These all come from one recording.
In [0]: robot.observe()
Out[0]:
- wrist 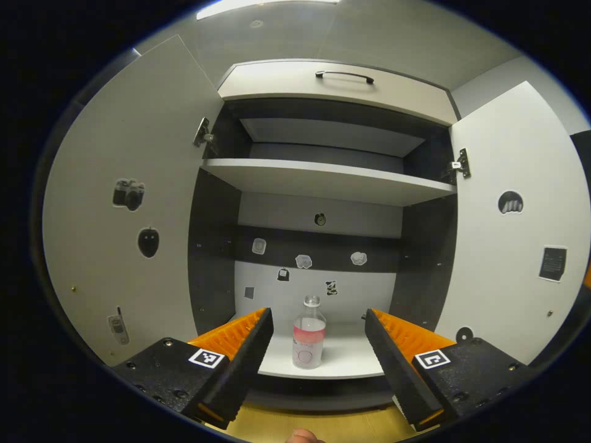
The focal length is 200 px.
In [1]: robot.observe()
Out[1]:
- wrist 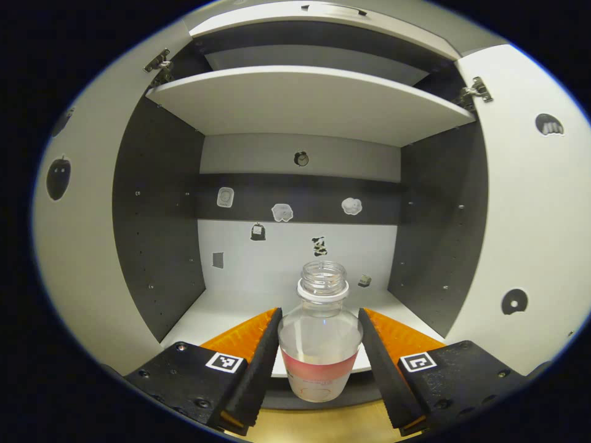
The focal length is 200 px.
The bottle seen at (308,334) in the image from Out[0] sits 27.8 cm from the camera.
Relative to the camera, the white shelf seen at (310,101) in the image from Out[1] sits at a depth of 23.9 cm.
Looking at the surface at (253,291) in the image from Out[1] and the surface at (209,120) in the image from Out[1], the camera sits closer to the surface at (209,120) in the image from Out[1].
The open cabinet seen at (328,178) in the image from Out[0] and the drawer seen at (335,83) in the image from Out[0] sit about 22.2 cm from each other.
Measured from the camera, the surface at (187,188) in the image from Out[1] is 36.0 cm away.
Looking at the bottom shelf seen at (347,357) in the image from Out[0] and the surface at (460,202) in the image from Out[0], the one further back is the bottom shelf seen at (347,357) in the image from Out[0].
